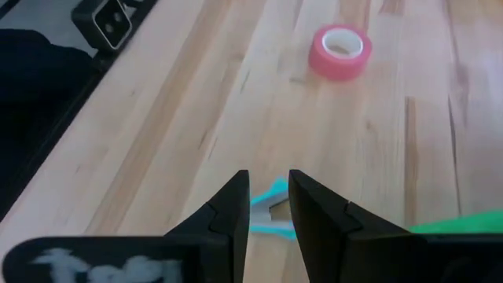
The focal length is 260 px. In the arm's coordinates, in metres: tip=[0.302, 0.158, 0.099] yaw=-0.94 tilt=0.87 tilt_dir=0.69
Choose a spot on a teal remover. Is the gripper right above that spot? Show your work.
Teal remover: pixel (270, 211)
Where the gripper would land: (272, 230)
Error right in the image ~ -0.001 m
Error up in the image ~ 0.014 m
Image right, in the arm's axes = (cos(yaw), sin(yaw)) = (cos(-0.94), sin(-0.94)) = (0.590, -0.808)
Image up, in the arm's axes = (-sin(yaw), cos(yaw)) = (0.808, 0.590)
Move = error right * image right + error up * image up = -0.001 * (0.590, -0.808) + 0.014 * (0.808, 0.590) = (0.011, 0.009) m
New position = tip + move = (0.302, 0.158) + (0.011, 0.009) = (0.313, 0.167) m
Length of the move = sqrt(0.011**2 + 0.009**2) = 0.014 m
Lined up (within 0.02 m)? 0.014 < 0.02, so yes
